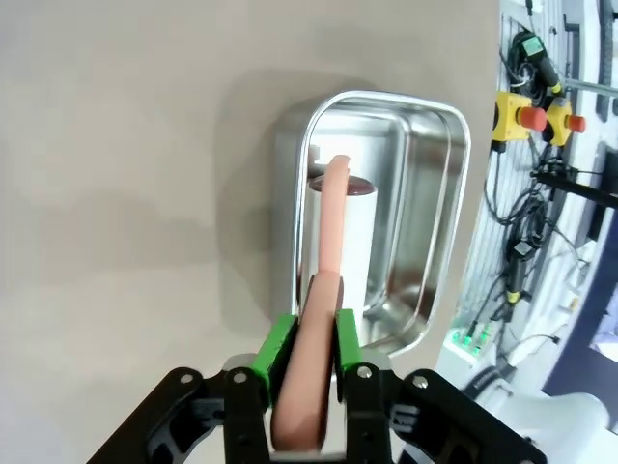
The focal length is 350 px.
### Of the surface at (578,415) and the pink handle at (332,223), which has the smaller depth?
pink handle at (332,223)

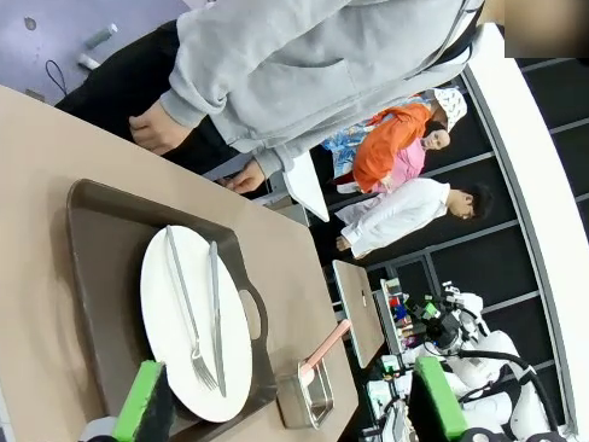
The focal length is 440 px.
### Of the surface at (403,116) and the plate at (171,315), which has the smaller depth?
plate at (171,315)

